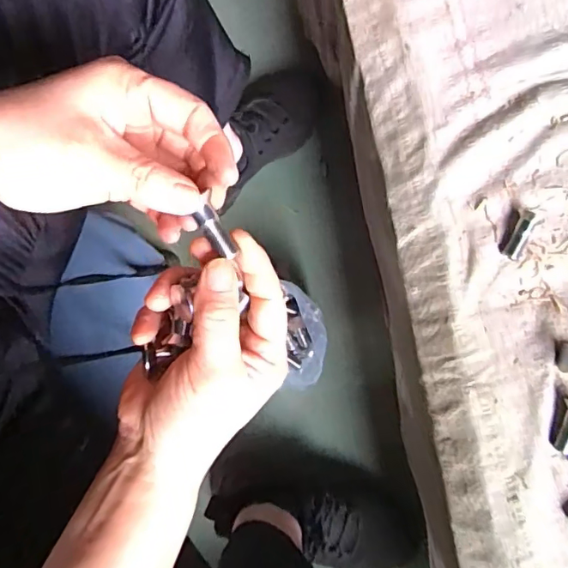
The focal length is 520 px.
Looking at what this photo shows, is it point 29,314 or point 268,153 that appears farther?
point 268,153

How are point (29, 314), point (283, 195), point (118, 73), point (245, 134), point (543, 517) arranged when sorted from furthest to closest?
point (283, 195), point (245, 134), point (29, 314), point (543, 517), point (118, 73)

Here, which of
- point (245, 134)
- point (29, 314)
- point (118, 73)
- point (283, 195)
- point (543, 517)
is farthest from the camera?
point (283, 195)

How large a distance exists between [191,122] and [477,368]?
255 mm

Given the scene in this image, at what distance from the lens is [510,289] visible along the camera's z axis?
1.220 feet

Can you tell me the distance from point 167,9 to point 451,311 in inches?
11.48

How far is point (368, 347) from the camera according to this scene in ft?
2.274

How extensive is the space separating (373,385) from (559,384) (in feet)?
1.074

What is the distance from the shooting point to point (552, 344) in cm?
36.3

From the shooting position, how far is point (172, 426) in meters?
0.247

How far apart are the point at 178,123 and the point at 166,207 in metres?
0.044

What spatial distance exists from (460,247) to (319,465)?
0.367 m

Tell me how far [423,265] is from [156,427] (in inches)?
8.84

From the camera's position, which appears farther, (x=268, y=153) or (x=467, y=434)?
(x=268, y=153)

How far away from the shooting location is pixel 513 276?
372 millimetres

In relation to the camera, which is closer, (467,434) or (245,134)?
(467,434)

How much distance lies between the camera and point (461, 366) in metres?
0.370

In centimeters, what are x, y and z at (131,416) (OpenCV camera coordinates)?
(-7.6, 6.6, 26.5)

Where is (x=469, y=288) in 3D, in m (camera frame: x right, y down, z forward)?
(0.132, 0.003, 0.367)

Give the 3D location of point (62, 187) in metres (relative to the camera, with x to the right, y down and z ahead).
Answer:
(-0.106, -0.046, 0.247)

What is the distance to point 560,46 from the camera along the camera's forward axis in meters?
0.379

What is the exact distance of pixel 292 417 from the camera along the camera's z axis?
0.667m

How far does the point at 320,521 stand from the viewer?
1.814 feet
